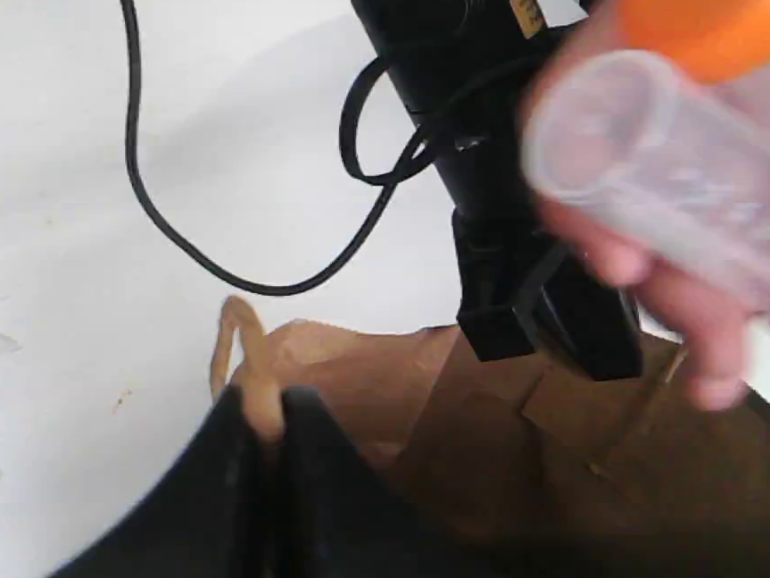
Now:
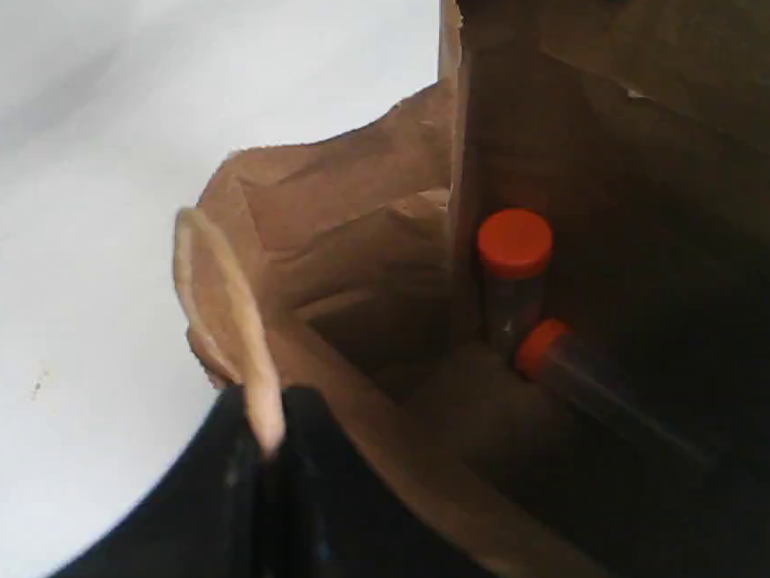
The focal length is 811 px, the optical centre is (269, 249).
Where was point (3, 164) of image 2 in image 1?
[134, 183]
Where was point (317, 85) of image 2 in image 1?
[424, 206]
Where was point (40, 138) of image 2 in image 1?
[172, 169]
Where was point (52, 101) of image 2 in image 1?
[190, 136]
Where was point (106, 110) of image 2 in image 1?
[235, 162]
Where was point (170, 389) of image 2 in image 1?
hidden
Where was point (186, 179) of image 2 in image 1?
[288, 255]
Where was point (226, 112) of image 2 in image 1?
[338, 203]
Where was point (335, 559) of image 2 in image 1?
on the gripper
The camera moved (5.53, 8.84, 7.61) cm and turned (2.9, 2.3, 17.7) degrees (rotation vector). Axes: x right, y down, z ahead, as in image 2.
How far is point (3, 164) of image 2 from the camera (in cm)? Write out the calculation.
In image 1: (134, 183)
Lens distortion: small
Without the rotation = (134, 183) rotated by (-2.9, -2.3, -17.7) degrees = (94, 273)
Parallax in y = 273 - 164 = 109 px
Pixels from centre = 273 - 249 = 24 px
Depth = (focal length × move down - pixels from centre × move ahead) / parallax = (811 × 8.84 - 24 × 7.61) / 109 = (7169.24 - 182.64) / 109 = 6986.6 / 109 = 64.1 cm
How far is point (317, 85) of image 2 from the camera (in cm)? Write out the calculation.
In image 1: (424, 206)
Lens distortion: small
Without the rotation = (424, 206) rotated by (-2.9, -2.3, -17.7) degrees = (377, 207)
Parallax in y = 207 - 85 = 122 px
Pixels from centre = 207 - 249 = -42 px
Depth = (focal length × move down - pixels from centre × move ahead) / parallax = (811 × 8.84 - (-42) × 7.61) / 122 = (7169.24 - (-319.62)) / 122 = 7488.86 / 122 = 61.4 cm
